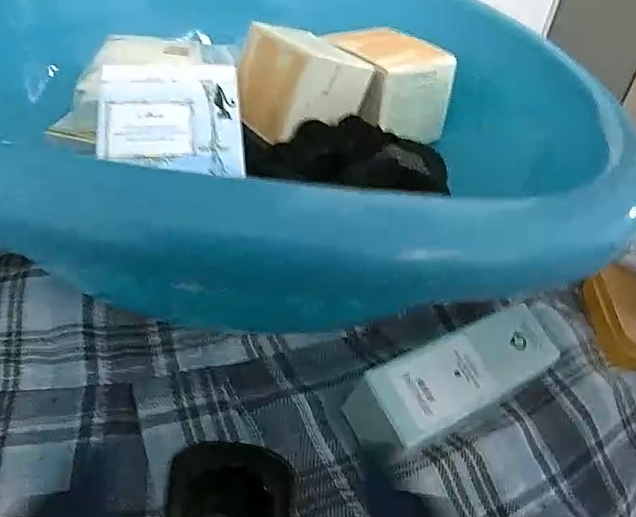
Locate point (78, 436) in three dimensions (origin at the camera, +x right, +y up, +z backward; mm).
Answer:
(-77, -57, -139)

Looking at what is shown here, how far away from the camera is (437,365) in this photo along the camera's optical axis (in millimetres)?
156

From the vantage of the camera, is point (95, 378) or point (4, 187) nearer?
point (4, 187)

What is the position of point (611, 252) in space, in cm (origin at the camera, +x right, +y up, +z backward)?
(7.2, 0.4, -10.6)

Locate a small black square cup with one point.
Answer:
[229, 507]

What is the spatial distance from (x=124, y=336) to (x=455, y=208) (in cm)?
13.1

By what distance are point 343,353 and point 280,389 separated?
0.099 feet

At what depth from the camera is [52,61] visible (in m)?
0.241

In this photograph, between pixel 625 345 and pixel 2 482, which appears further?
pixel 625 345

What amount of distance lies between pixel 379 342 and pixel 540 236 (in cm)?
11.0

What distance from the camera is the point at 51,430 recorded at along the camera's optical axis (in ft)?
0.452

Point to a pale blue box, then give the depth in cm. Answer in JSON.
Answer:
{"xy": [452, 377], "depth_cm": 15.5}

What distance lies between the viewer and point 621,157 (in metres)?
0.143

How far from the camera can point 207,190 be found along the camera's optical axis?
0.250 ft

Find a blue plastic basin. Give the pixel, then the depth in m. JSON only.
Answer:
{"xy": [513, 230], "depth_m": 0.089}

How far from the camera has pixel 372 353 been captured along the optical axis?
0.188 m

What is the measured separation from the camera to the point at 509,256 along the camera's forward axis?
0.284ft

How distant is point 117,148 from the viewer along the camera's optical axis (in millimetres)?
166

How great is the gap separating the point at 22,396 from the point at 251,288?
0.392 feet

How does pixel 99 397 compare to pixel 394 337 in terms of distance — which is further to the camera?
pixel 394 337
